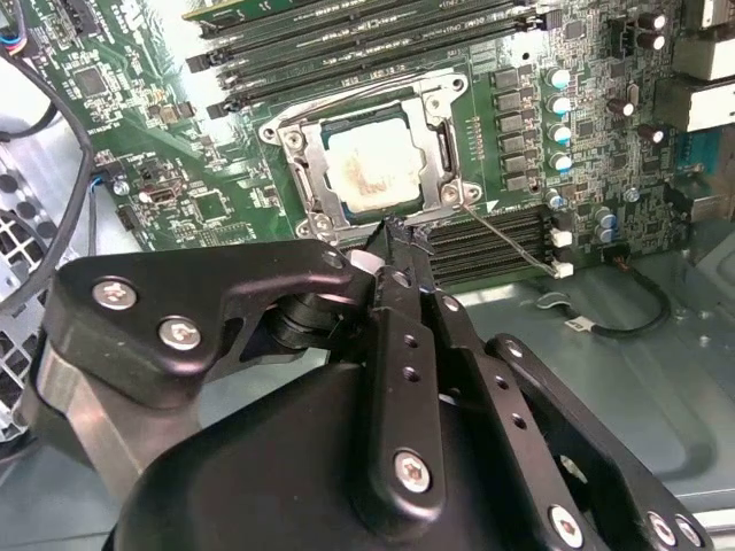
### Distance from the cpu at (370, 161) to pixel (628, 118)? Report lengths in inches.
Looks like 5.0 inches.

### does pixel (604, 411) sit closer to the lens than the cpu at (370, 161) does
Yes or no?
Yes.

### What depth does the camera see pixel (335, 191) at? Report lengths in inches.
I'd estimate 9.2 inches.

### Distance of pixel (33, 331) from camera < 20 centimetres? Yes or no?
No.

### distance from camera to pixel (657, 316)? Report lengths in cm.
Its depth is about 21.8 centimetres.

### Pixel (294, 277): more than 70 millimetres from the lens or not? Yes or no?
Yes.

